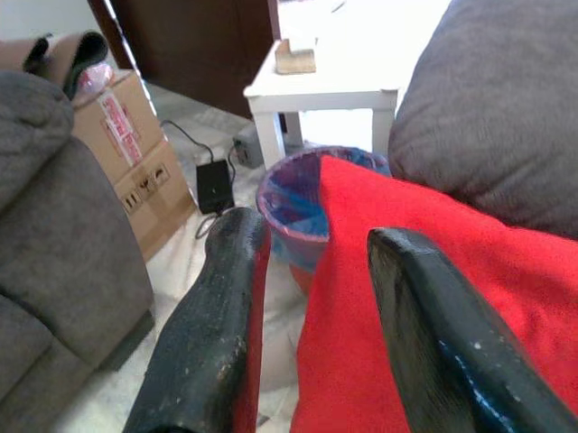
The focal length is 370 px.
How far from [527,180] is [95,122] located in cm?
76.2

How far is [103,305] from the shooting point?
2.114 feet

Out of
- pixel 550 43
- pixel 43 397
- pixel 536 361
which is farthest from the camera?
pixel 43 397

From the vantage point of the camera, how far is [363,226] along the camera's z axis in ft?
0.99

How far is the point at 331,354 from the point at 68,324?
0.47 m

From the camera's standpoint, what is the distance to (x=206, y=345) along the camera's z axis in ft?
0.18

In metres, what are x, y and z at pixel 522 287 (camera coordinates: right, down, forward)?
(0.155, 0.048, 0.242)

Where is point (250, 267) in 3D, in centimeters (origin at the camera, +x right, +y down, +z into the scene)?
(-0.8, 1.1, 7.6)

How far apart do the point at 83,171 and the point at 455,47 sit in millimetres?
526

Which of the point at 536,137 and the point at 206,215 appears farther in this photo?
the point at 206,215

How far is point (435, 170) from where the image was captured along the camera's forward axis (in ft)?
0.94

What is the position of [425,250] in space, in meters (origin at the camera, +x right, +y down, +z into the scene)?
(0.029, 0.007, 0.079)

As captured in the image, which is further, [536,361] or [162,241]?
[162,241]

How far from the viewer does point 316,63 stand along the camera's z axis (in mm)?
837

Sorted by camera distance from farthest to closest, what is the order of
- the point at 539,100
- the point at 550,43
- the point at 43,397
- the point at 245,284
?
the point at 43,397, the point at 550,43, the point at 539,100, the point at 245,284

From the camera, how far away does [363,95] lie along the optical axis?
2.516ft

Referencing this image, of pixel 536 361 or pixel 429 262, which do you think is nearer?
pixel 429 262

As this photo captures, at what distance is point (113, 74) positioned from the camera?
79.2 cm

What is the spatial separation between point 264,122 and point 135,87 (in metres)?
0.30

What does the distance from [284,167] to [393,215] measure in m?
0.48

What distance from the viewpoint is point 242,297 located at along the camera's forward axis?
66 mm

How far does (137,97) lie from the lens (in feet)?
2.71

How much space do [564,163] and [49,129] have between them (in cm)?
55.5
